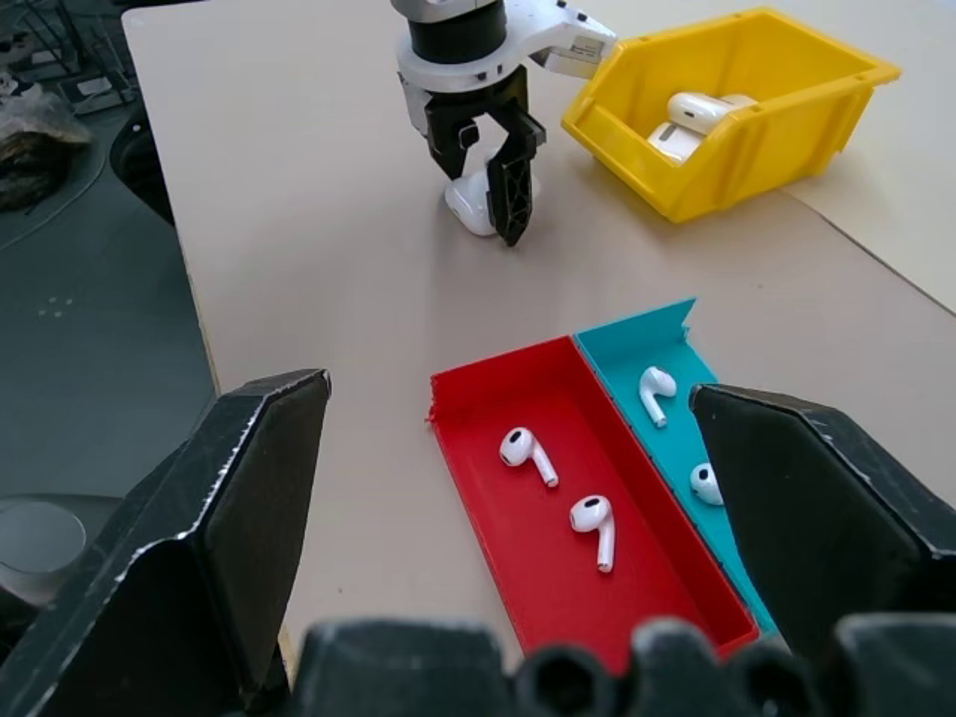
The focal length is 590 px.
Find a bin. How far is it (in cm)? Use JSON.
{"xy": [784, 73], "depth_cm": 42.8}
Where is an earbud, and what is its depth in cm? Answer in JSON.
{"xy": [519, 447], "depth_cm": 26.2}
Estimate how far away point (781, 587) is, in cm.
7.6
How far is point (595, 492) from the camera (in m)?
0.258
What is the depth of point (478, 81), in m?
0.298
